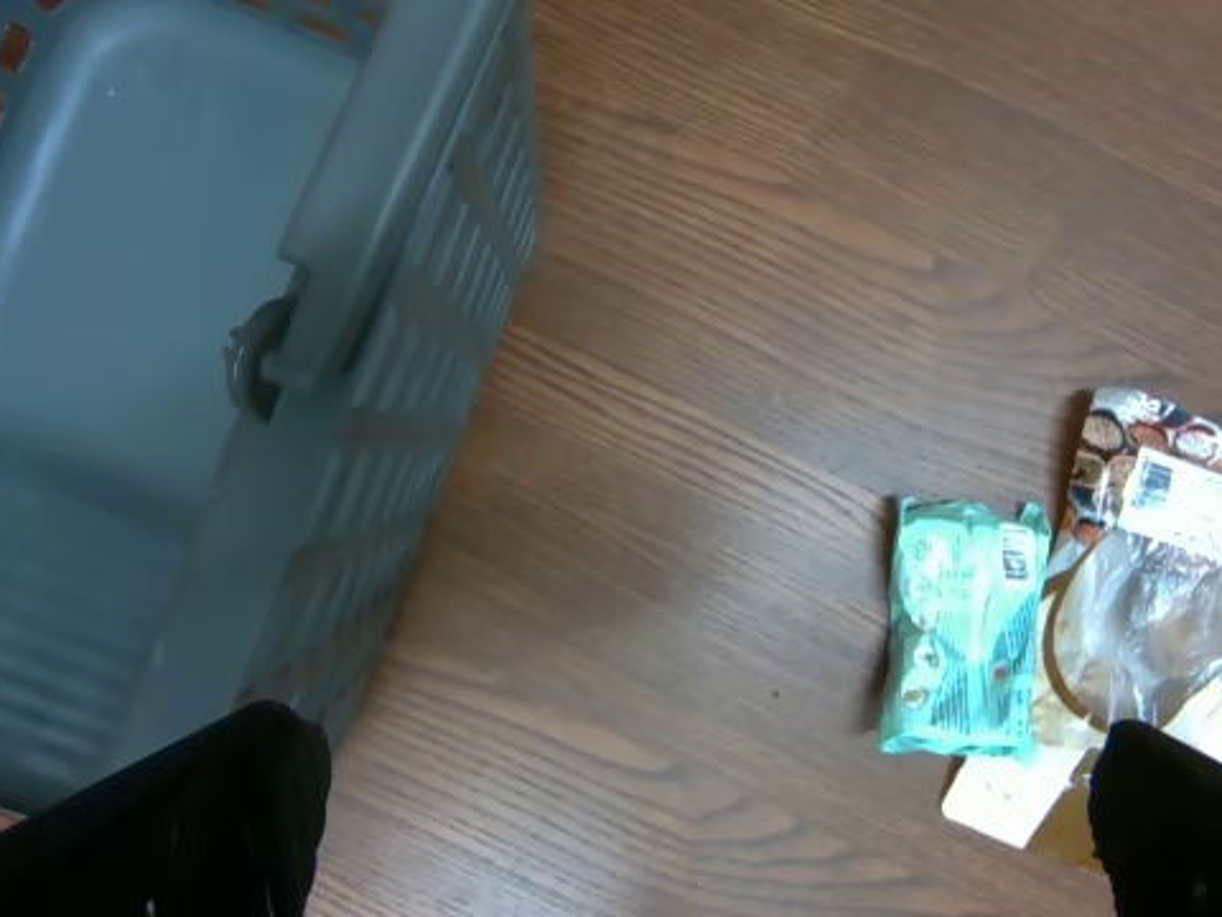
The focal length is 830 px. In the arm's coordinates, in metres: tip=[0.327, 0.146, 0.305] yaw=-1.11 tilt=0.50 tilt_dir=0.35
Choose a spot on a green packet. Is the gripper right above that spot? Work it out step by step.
Green packet: pixel (971, 556)
Spot straight below the gripper: (660, 555)
Error right in the picture ≈ 0.146 m
Error up in the picture ≈ 0.001 m
Picture right, in the arm's axes = (cos(yaw), sin(yaw)) = (cos(-1.11), sin(-1.11)) = (0.445, -0.896)
Picture up, in the arm's axes = (-sin(yaw), cos(yaw)) = (0.896, 0.445)
Move = error right × picture right + error up × picture up = 0.146 × (0.445, -0.896) + 0.001 × (0.896, 0.445) = (0.066, -0.130) m
New position = tip + move = (0.327, 0.146) + (0.066, -0.130) = (0.393, 0.016) m
Distance to move = √(0.066² + (-0.130)²) = 0.146 m
Lined up (within 0.02 m)? 0.146 ≥ 0.02, so no
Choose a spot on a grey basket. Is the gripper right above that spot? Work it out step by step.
Grey basket: pixel (174, 161)
Spot straight below the gripper: (660, 555)
Error right in the picture ≈ -0.228 m
Error up in the picture ≈ 0.182 m
Picture right, in the arm's axes = (cos(yaw), sin(yaw)) = (cos(-1.11), sin(-1.11)) = (0.445, -0.896)
Picture up, in the arm's axes = (-sin(yaw), cos(yaw)) = (0.896, 0.445)
Move = error right × picture right + error up × picture up = -0.228 × (0.445, -0.896) + 0.182 × (0.896, 0.445) = (0.062, 0.285) m
New position = tip + move = (0.327, 0.146) + (0.062, 0.285) = (0.389, 0.431) m
Distance to move = √(0.062² + 0.285²) = 0.292 m
Lined up (within 0.02 m)? 0.292 ≥ 0.02, so no
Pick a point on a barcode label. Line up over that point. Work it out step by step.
Barcode label: pixel (1182, 495)
Spot straight below the gripper: (660, 555)
Error right in the picture ≈ 0.242 m
Error up in the picture ≈ 0.032 m
Picture right, in the arm's axes = (cos(yaw), sin(yaw)) = (cos(-1.11), sin(-1.11)) = (0.445, -0.896)
Picture up, in the arm's axes = (-sin(yaw), cos(yaw)) = (0.896, 0.445)
Move = error right × picture right + error up × picture up = 0.242 × (0.445, -0.896) + 0.032 × (0.896, 0.445) = (0.136, -0.203) m
New position = tip + move = (0.327, 0.146) + (0.136, -0.203) = (0.463, -0.057) m
Distance to move = √(0.136² + (-0.203)²) = 0.244 m
Lined up before moving (within 0.02 m)? 0.244 ≥ 0.02, so no
